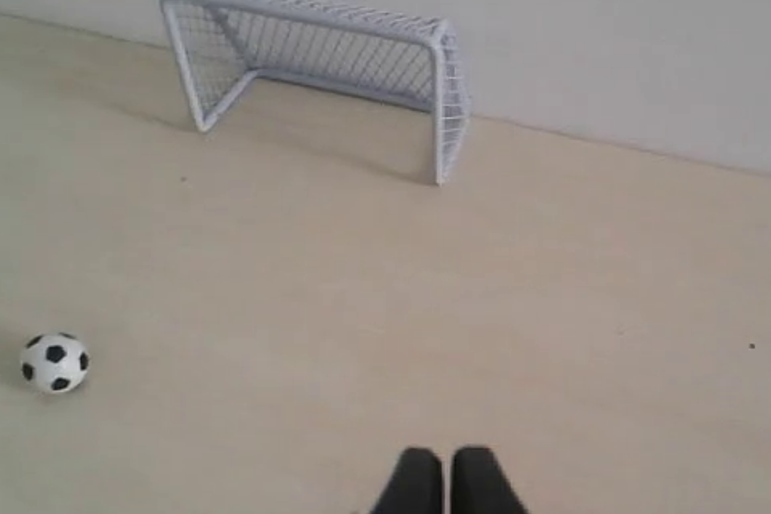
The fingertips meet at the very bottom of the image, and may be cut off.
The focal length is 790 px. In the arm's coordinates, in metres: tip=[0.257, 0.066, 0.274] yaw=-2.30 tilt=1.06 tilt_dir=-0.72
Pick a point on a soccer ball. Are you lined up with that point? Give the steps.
Soccer ball: pixel (53, 360)
Where the gripper would land if lowered straight down: below the picture
Gap right in the picture ≈ -0.220 m
Gap up in the picture ≈ 0.203 m
Picture right, in the arm's axes = (cos(yaw), sin(yaw)) = (cos(-2.30), sin(-2.30)) = (-0.666, -0.746)
Picture up, in the arm's axes = (-sin(yaw), cos(yaw)) = (0.746, -0.666)
Move = gap right × picture right + gap up × picture up = -0.220 × (-0.666, -0.746) + 0.203 × (0.746, -0.666) = (0.298, 0.029) m
Goal = tip + move = (0.257, 0.066) + (0.298, 0.029) = (0.555, 0.095) m
Distance to move = √(0.298² + 0.029²) = 0.299 m
Lined up (within 0.02 m)? 0.299 ≥ 0.02, so no
